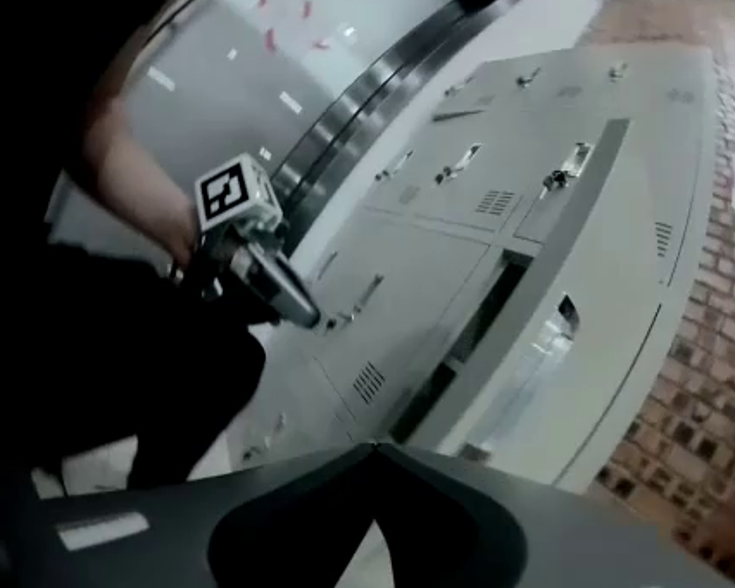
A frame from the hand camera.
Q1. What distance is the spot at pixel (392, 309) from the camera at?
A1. 55.5 centimetres.

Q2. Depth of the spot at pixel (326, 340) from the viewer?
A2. 67.9 centimetres.

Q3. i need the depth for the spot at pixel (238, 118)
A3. 87.2 centimetres.

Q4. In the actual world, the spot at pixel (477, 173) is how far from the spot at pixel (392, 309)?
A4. 37.5 centimetres.

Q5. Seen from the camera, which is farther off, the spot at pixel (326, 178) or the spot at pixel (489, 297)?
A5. The spot at pixel (326, 178).

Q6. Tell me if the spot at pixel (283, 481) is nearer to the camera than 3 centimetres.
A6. No.

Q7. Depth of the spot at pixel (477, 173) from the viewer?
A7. 56.0 centimetres.

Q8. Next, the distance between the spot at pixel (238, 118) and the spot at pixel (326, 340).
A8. 91.2 centimetres.

